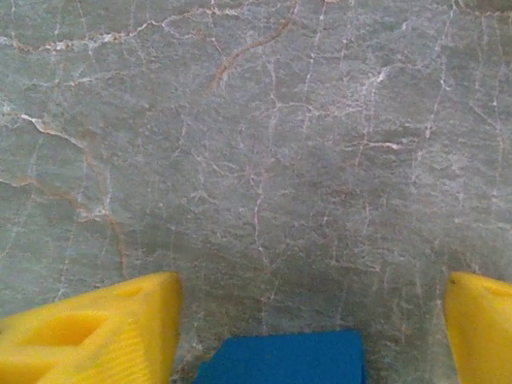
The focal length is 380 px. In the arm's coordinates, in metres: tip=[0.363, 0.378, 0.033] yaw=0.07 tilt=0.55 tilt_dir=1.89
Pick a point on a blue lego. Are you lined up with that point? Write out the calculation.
Blue lego: at (280, 360)
Going straight down, the gripper lands at: (319, 278)
Gap right in the image ≈ -0.006 m
Gap up in the image ≈ -0.013 m
Image right, in the arm's axes = (cos(yaw), sin(yaw)) = (cos(0.07), sin(0.07)) = (0.998, 0.070)
Image up, in the arm's axes = (-sin(yaw), cos(yaw)) = (-0.070, 0.998)
Move = gap right · image right + gap up · image up = -0.006 · (0.998, 0.070) + (-0.013) · (-0.070, 0.998) = (-0.005, -0.013) m
Goal = tip + move = (0.363, 0.378) + (-0.005, -0.013) = (0.358, 0.365) m
Length of the move = √((-0.005)² + (-0.013)²) = 0.014 m
Lined up (within 0.02 m)? 0.014 < 0.02, so yes
